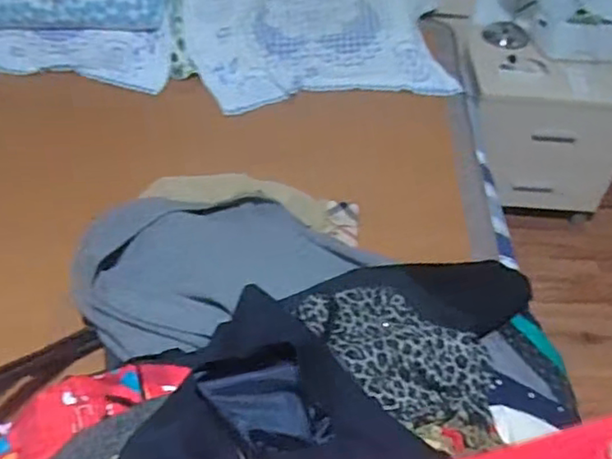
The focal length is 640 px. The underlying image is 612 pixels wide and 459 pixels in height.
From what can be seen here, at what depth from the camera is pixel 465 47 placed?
1.688 metres

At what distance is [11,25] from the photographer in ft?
4.760

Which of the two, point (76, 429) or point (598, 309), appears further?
point (598, 309)

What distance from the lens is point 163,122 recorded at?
161.6 cm

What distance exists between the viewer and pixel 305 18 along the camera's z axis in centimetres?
156.4

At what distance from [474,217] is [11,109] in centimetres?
106.2

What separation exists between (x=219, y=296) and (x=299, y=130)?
803mm

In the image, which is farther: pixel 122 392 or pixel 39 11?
pixel 39 11

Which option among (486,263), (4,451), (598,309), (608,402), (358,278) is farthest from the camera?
(598,309)

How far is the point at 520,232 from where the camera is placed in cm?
186.2

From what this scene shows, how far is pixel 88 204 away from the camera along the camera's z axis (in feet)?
5.165

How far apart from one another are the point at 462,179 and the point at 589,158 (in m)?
0.697

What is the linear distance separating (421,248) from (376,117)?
351mm

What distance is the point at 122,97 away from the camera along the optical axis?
159.5cm

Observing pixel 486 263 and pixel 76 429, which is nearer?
pixel 76 429

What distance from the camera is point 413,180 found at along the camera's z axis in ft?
5.347

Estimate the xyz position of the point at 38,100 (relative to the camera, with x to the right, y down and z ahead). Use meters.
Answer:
(-0.624, -0.297, 1.516)

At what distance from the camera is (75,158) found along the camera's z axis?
1.564 meters

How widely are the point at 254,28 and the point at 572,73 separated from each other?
0.825 metres

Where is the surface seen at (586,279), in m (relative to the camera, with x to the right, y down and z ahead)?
(0.792, 0.144, 1.797)

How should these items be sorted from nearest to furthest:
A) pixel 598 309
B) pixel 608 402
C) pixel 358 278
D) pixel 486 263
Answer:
pixel 358 278 → pixel 486 263 → pixel 608 402 → pixel 598 309

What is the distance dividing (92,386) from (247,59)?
3.196 ft

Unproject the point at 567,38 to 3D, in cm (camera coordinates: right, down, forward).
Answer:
(70.0, -50.8, 176.5)
